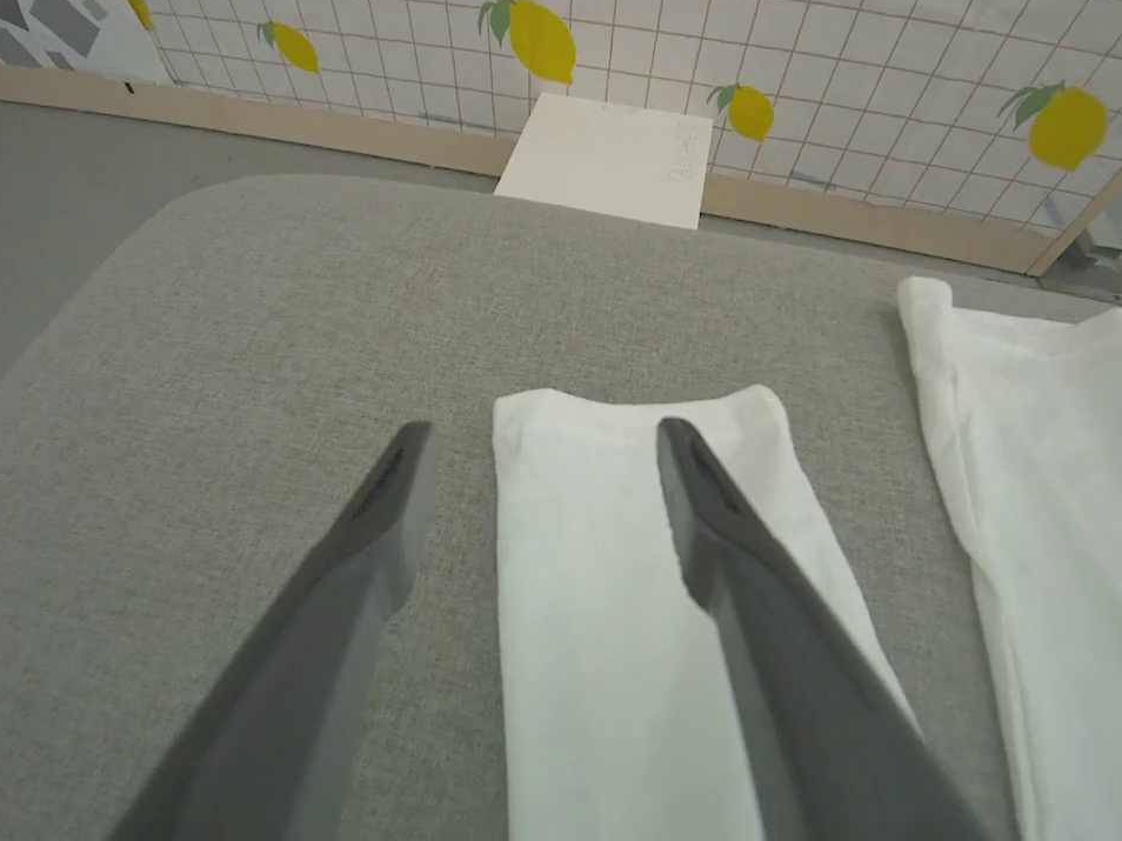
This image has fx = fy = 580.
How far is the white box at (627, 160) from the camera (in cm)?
66.8
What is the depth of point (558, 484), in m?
0.200
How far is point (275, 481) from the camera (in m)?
0.206
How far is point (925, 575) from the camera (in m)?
0.179
